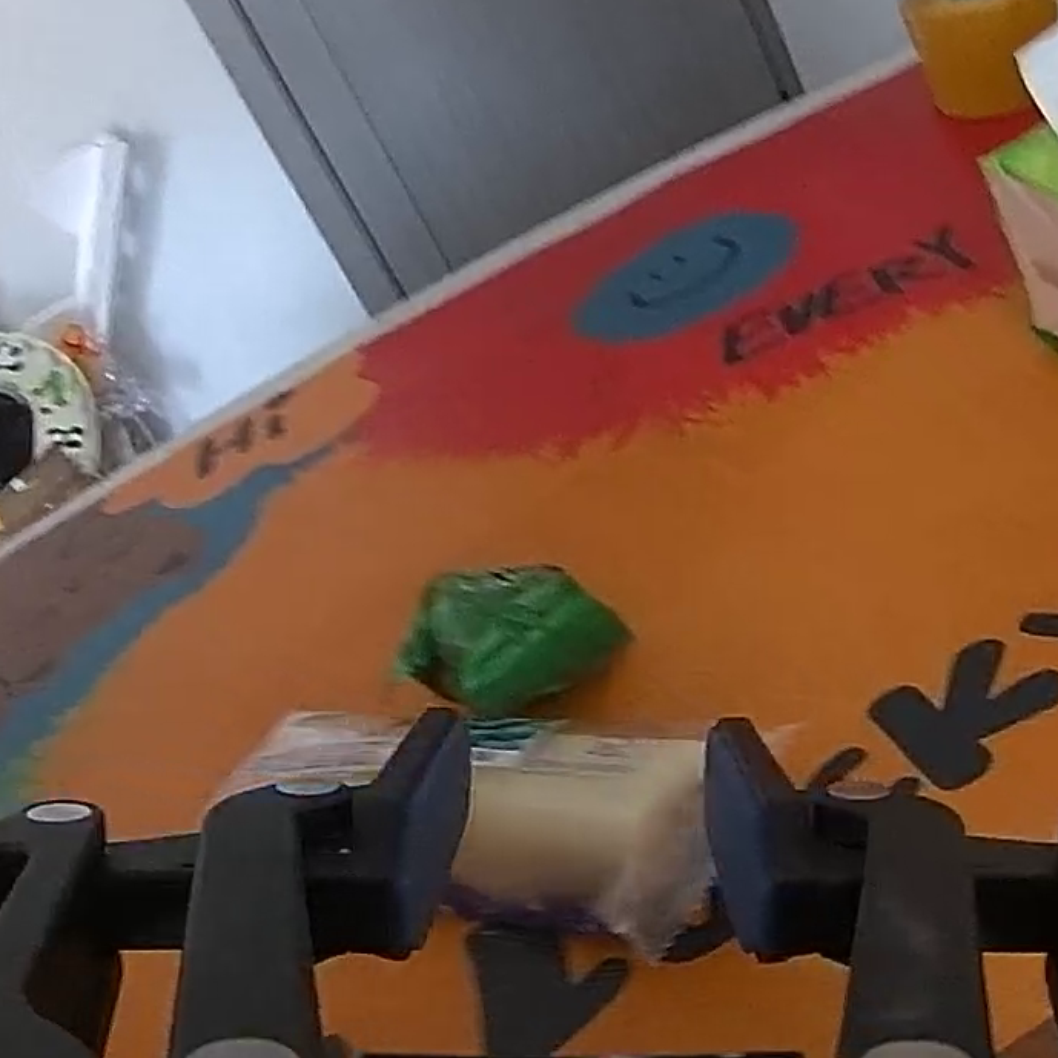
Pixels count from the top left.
The small green snack packet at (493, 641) is the goal; which way does the yellow tape roll move relative to the camera: farther or closer?
=> Closer.
To bring the yellow tape roll to the small green snack packet, should the robot move it toward the left or the right side of the image?
=> Left.
To get the yellow tape roll onto the small green snack packet, is the required image direction down or up?
=> Down.
Quick check: is the small green snack packet less than 2cm wide?
=> No.
